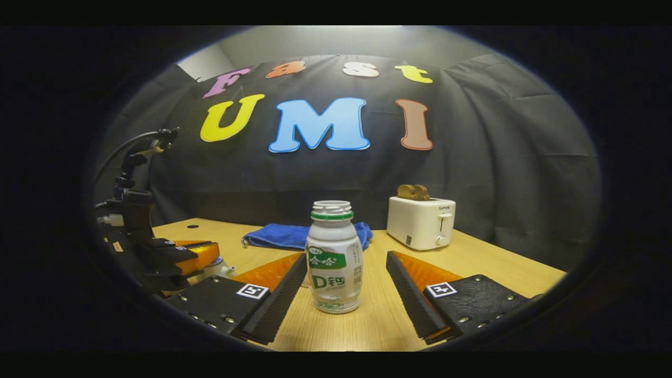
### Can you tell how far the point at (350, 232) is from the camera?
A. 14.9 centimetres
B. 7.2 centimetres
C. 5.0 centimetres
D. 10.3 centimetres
A

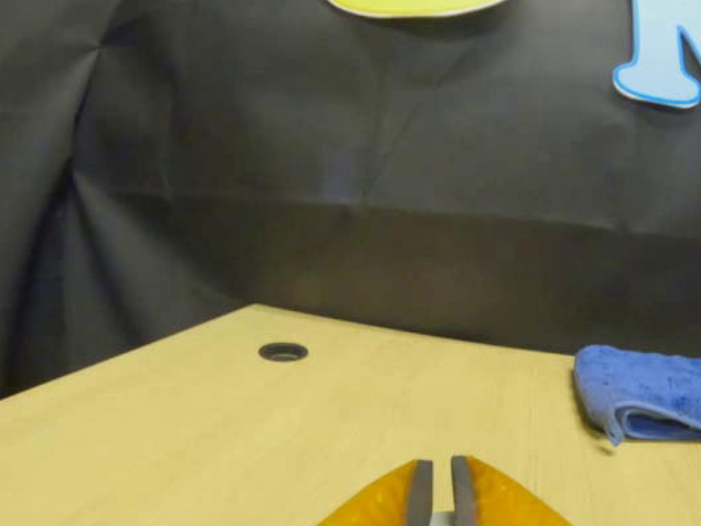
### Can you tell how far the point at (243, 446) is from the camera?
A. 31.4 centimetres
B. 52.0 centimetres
A

